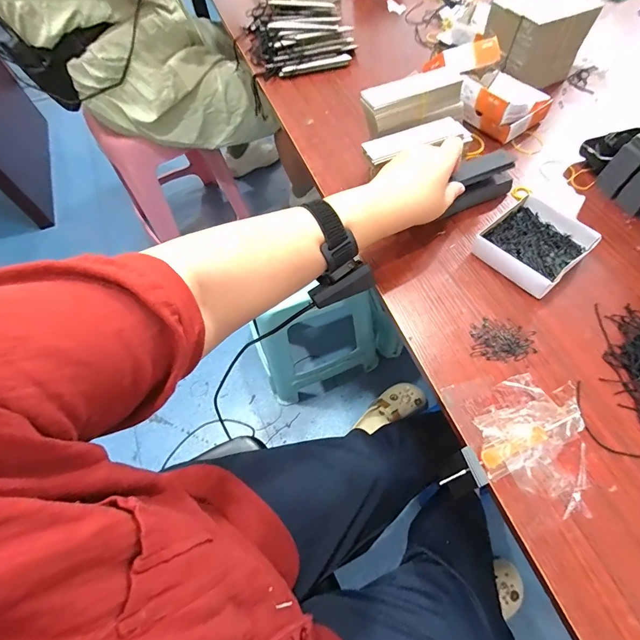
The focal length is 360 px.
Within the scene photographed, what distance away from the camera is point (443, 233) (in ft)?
1.447

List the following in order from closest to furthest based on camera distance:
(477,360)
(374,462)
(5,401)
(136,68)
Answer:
(5,401), (477,360), (374,462), (136,68)

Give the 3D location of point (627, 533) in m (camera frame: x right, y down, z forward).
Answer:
(0.245, 0.169, 0.270)

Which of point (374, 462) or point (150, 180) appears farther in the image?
point (150, 180)

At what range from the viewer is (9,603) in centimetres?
14.9

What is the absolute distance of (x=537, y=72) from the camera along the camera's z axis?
55.6 cm

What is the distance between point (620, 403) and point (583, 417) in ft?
0.141

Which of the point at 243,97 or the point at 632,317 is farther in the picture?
the point at 243,97

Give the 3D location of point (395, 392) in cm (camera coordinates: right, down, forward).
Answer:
(22.5, 21.2, 105.0)

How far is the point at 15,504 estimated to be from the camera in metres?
0.160

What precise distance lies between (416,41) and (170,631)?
3.051 ft

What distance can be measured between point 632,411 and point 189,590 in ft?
1.284

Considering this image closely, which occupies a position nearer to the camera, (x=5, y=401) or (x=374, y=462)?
(x=5, y=401)

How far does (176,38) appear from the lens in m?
0.926

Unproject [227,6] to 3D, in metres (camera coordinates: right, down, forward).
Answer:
(-0.231, -0.795, 0.927)

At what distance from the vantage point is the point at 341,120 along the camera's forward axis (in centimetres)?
58.0

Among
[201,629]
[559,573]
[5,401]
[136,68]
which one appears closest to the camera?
[5,401]

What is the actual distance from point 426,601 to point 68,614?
41.2 cm

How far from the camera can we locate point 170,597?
214mm

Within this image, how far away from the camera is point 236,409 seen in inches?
44.76

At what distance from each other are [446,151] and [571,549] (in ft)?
1.238

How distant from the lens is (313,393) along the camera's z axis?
44.22 inches

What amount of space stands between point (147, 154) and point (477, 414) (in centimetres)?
113.1
